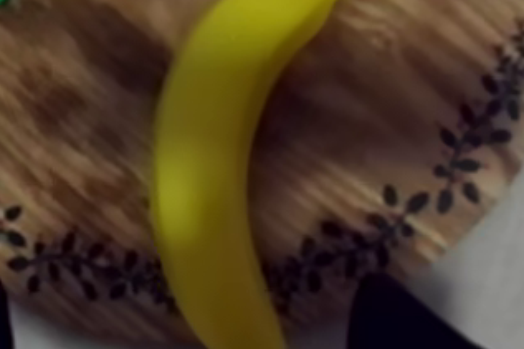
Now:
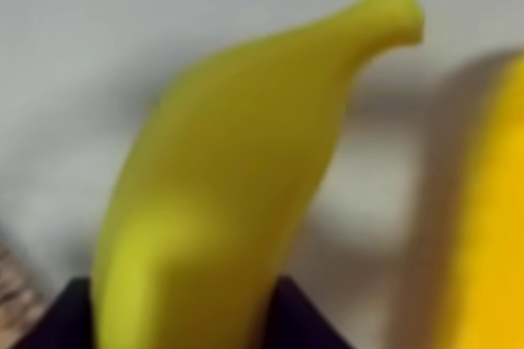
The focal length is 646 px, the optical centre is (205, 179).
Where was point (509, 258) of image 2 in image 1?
out of view
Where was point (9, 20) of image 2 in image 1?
out of view
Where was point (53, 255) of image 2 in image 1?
out of view
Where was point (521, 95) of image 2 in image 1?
out of view
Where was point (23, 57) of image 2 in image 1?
out of view
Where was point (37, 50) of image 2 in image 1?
out of view
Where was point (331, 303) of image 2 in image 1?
out of view
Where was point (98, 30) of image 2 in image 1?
out of view
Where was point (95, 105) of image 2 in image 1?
out of view
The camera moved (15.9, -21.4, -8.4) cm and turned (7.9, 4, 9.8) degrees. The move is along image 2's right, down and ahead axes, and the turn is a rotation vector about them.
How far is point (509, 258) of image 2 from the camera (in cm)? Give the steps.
Same point in image 1: out of view, so can't triangulate
Depth ≈ 30.2 cm
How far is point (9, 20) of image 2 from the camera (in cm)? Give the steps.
Same point in image 1: out of view, so can't triangulate
Depth ≈ 34.8 cm
